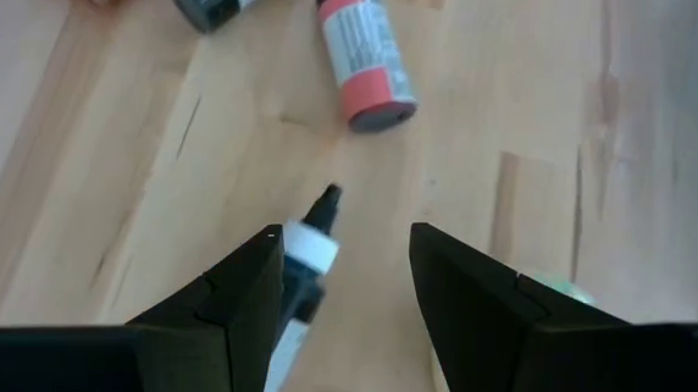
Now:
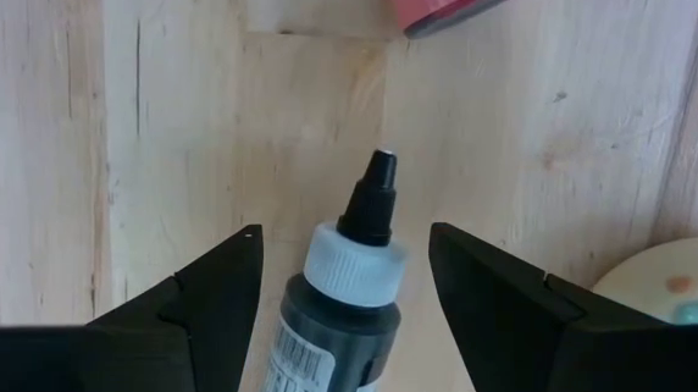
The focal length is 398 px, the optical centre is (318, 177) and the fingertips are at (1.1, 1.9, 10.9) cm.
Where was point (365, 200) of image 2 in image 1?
[320, 208]
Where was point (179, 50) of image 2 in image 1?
[219, 117]
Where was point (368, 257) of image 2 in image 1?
[320, 238]
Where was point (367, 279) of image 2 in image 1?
[317, 247]
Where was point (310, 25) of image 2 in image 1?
[300, 118]
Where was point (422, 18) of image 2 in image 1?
[354, 116]
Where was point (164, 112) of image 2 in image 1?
[198, 149]
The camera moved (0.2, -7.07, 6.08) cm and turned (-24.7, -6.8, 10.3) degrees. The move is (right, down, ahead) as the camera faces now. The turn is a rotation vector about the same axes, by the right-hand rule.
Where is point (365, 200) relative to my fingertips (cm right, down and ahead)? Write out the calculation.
In image 1: (320, 208)
Lens distortion: small
Corrected for the turn = (320, 208) rotated by (24.7, 6.8, -10.3) degrees = (359, 25)
Parallax in y = 25 - 200 = -175 px
Pixels from centre = 25 - 177 = -152 px
Depth = (focal length * move down - pixels from centre * move ahead) / parallax = (398 * (-7.07) - (-152) * 6.08) / (-175) = (-2813.86 - (-924.16)) / (-175) = -1889.7 / (-175) = 10.8 cm
Right of the camera = (x - centre x) * depth / focal length = (365 - 318) * 10.8 / 398 = 1.3 cm
Down from the camera = (y - centre y) * depth / focal length = (200 - 177) * 10.8 / 398 = 0.6 cm
From the fingertips = (right, down, depth) - fingertips = (1.3, 0.6, 10.8) - (1.1, 1.9, 10.9) = (0.2, -1.3, -0.1) cm
Between the fingers? maybe
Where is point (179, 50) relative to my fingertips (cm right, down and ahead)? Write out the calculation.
In image 1: (219, 117)
Lens distortion: small
Corrected for the turn = (219, 117) rotated by (24.7, 6.8, -10.3) degrees = (229, -60)
Parallax in y = -60 - 50 = -110 px
Pixels from centre = -60 - 177 = -237 px
Depth = (focal length * move down - pixels from centre * move ahead) / parallax = (398 * (-7.07) - (-237) * 6.08) / (-110) = (-2813.86 - (-1440.96)) / (-110) = -1372.9 / (-110) = 12.5 cm
Right of the camera = (x - centre x) * depth / focal length = (179 - 318) * 12.5 / 398 = -4.4 cm
Down from the camera = (y - centre y) * depth / focal length = (50 - 177) * 12.5 / 398 = -4.0 cm
From the fingertips = (right, down, depth) - fingertips = (-4.4, -4.0, 12.5) - (1.1, 1.9, 10.9) = (-5.5, -5.9, 1.6) cm
Between the fingers? no
